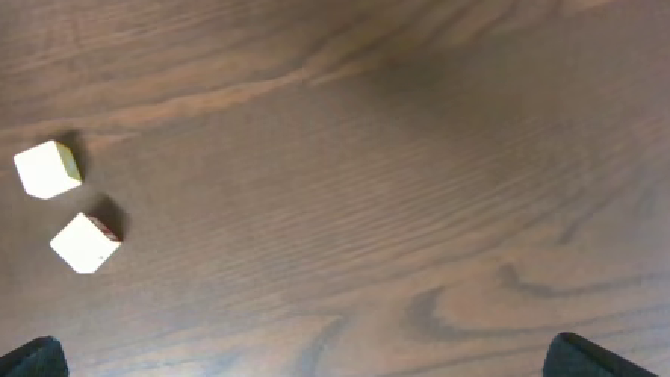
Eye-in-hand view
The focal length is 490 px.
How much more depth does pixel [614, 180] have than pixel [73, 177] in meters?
0.065m

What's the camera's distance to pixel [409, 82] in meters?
0.404m

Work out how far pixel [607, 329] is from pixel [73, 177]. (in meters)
0.415m

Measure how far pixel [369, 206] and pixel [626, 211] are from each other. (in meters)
0.205m

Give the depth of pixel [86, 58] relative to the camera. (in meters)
0.379m

